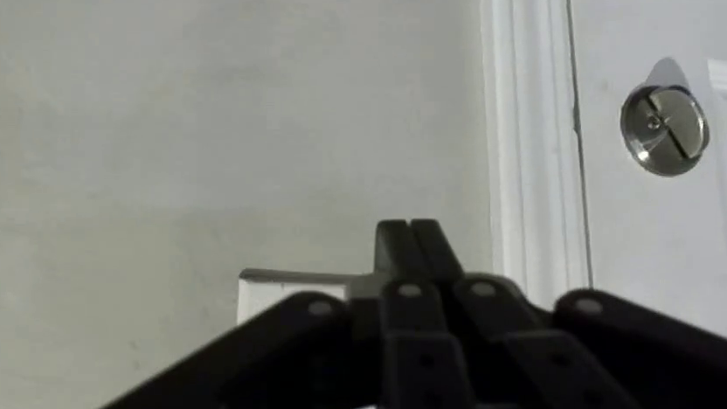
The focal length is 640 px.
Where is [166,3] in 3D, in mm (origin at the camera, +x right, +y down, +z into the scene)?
(-109, -111, 346)

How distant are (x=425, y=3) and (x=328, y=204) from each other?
146 mm

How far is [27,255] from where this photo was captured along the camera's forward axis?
11.62 inches

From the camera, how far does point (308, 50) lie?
37.0 cm

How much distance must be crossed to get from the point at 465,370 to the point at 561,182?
33.2cm

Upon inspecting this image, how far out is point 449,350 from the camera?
10.3cm

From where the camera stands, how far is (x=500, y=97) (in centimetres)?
40.5

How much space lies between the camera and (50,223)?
302 millimetres

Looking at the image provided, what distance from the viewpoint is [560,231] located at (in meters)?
0.398

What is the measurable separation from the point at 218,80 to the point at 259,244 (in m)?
0.093

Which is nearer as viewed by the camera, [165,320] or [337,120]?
[165,320]

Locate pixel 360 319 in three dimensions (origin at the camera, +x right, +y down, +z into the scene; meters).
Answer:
(-0.001, 0.023, 0.129)

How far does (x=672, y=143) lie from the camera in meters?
0.446

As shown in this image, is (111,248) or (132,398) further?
(111,248)

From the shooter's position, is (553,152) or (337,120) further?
(553,152)

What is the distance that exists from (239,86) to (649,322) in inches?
10.74

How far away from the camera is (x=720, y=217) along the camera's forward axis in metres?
0.457

